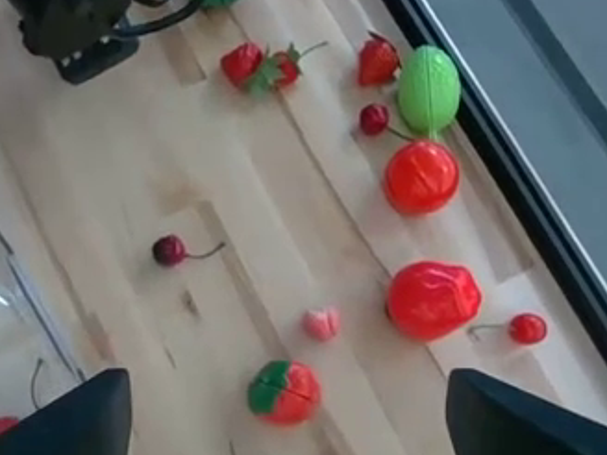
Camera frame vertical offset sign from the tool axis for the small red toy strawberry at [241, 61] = up
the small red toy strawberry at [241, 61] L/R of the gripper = left
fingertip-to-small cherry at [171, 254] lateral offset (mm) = left: 64
